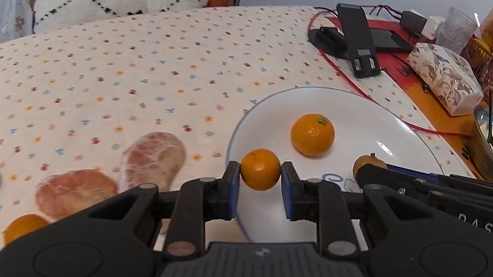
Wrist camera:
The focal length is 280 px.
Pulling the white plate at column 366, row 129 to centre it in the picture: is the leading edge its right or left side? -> Left
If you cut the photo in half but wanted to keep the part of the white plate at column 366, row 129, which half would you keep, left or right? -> Right
